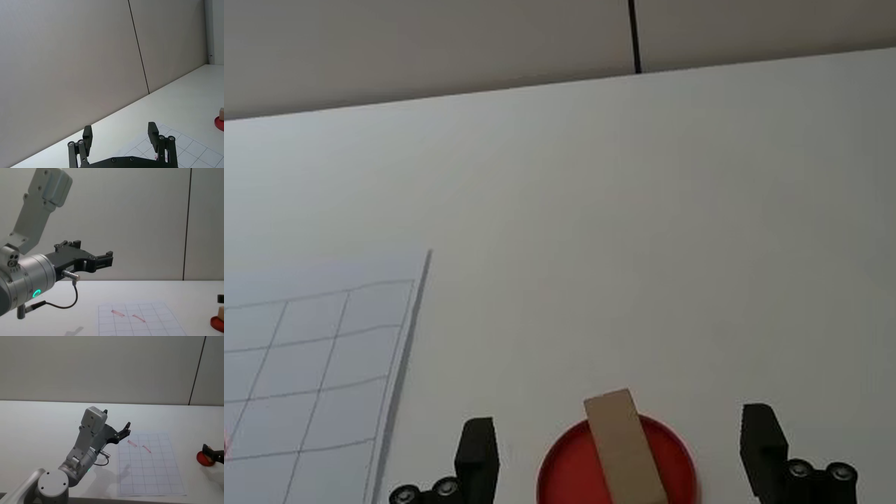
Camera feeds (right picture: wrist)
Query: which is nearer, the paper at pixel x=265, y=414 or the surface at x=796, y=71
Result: paper at pixel x=265, y=414
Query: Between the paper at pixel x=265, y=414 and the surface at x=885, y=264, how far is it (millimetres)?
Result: 321
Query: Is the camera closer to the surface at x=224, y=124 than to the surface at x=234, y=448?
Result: Nope
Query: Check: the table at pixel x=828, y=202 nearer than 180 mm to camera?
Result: Nope
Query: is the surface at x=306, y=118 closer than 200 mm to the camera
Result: Nope
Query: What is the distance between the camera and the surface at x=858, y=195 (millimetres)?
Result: 320
